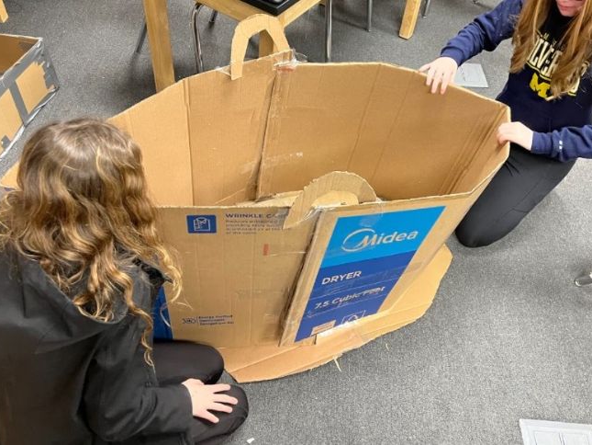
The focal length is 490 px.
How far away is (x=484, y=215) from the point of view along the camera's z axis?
1.44m

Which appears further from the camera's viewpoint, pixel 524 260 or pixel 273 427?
pixel 524 260

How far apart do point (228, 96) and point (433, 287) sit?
2.59 ft

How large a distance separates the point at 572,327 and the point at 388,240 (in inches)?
32.9

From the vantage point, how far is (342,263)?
3.10ft

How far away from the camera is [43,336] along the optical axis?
62 cm

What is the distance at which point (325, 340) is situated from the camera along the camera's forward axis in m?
1.27

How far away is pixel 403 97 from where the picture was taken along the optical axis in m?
1.13

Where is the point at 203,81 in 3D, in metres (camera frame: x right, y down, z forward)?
(-0.19, -0.28, 0.98)

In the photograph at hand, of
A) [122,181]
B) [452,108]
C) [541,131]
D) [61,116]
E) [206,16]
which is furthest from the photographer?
[206,16]

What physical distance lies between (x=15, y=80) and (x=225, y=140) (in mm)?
831

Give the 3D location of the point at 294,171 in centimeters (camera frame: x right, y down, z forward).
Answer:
(0, -14, 132)

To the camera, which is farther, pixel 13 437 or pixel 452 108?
pixel 452 108

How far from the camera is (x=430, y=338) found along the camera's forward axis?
1.32 m

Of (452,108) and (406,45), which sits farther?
(406,45)

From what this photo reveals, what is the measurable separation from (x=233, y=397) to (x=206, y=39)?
1.58 m

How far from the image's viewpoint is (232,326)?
1109 millimetres

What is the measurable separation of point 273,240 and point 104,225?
0.27m

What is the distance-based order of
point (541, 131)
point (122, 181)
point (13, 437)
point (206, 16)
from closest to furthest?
point (122, 181) < point (13, 437) < point (541, 131) < point (206, 16)

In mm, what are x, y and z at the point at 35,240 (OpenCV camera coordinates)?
(-331, 23, 628)

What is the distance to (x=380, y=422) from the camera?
1.17 m

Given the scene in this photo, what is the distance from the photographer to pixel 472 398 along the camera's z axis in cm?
123

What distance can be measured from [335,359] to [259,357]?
0.64 feet
